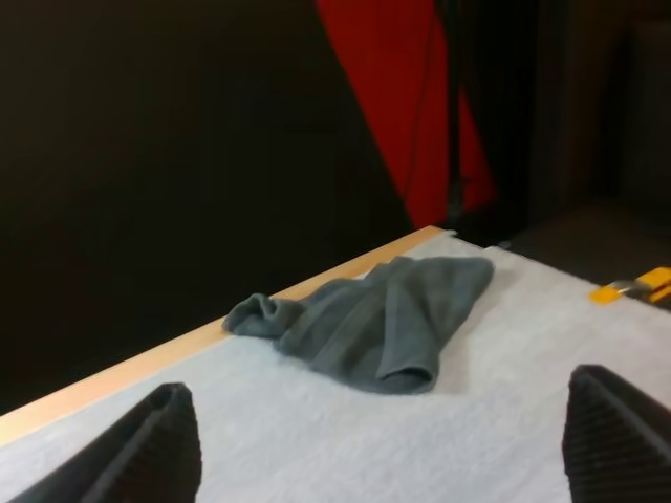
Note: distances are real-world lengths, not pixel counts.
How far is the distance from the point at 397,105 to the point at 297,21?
334mm

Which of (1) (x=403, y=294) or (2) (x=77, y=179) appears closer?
(1) (x=403, y=294)

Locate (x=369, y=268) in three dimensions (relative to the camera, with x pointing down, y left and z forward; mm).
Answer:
(9, -30, 971)

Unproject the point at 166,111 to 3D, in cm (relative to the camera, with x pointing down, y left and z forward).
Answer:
(-26.9, 32.6, 114.0)

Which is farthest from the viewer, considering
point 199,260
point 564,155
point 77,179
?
point 564,155

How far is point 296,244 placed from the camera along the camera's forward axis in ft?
4.695

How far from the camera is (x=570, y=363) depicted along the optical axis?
2.300 ft

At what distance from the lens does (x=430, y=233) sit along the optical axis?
1068 mm

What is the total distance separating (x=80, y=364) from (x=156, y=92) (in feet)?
1.703

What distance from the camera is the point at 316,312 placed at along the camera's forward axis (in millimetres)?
795

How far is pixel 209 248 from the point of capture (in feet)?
4.245

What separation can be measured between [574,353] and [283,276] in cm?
82.8

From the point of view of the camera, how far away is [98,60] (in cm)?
103.6

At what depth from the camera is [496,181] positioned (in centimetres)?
174.7

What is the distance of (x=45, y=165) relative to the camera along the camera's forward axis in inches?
41.26

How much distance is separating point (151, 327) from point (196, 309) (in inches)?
3.85

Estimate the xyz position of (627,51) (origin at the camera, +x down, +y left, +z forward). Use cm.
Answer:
(-47.2, -61.9, 143.7)

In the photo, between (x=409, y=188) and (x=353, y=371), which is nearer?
(x=353, y=371)

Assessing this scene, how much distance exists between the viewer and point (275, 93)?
1276mm

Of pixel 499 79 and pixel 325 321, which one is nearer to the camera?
pixel 325 321

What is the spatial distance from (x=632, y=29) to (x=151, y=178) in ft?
3.480

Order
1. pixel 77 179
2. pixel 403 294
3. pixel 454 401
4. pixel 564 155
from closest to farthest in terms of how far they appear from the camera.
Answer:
pixel 454 401
pixel 403 294
pixel 77 179
pixel 564 155

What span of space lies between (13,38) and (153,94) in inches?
9.17
